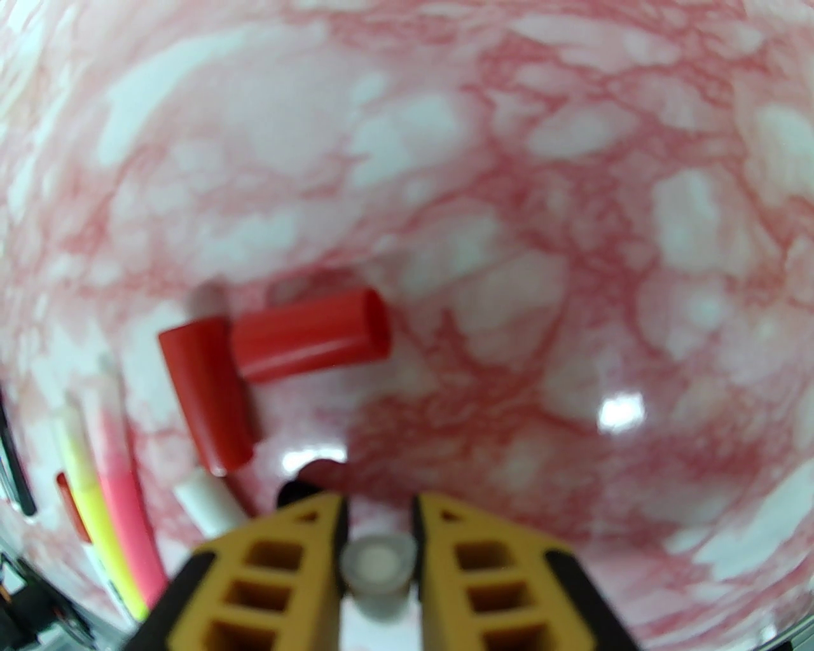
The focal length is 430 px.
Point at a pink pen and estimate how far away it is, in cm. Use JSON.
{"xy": [103, 403], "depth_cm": 11.8}
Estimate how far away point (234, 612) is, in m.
0.046
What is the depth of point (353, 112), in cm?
8.4
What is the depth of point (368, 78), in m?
0.081
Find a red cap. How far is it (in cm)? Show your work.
Location: (346, 328)
Opposite edges: (303, 302), (317, 369)
Span in pixels = sqrt((317 - 303)^2 + (369 - 302)^2) = 68 px
True span: about 1.3 cm
Distance = focal length * true span / span in pixels = 430 * 1.3 / 68 = 8.2 cm
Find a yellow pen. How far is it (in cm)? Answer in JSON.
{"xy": [68, 430], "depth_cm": 13.0}
